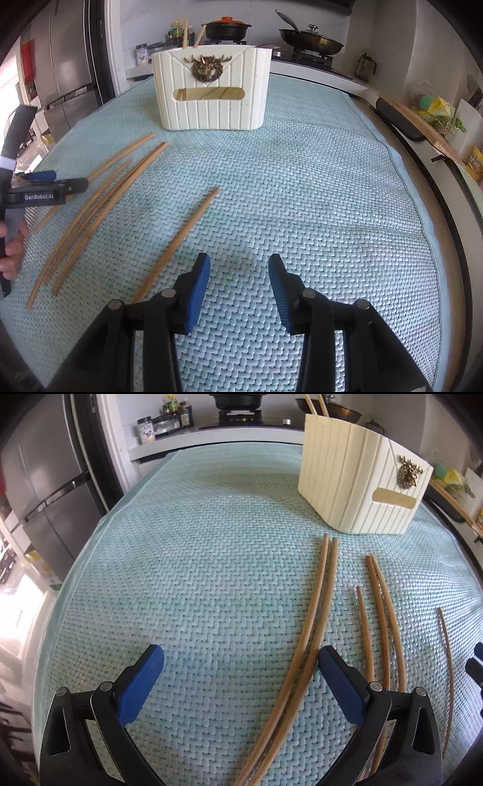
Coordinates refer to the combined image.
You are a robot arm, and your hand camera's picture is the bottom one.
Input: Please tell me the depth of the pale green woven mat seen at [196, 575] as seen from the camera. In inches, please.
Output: roughly 6.2 inches
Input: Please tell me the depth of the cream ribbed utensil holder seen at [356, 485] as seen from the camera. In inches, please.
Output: roughly 5.2 inches
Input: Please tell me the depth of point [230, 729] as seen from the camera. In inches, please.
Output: roughly 3.6 inches
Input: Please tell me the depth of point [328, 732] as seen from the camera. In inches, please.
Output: roughly 3.3 inches
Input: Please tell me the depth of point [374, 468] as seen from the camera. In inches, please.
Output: roughly 4.3 inches
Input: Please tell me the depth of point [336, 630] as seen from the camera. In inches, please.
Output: roughly 4.8 inches
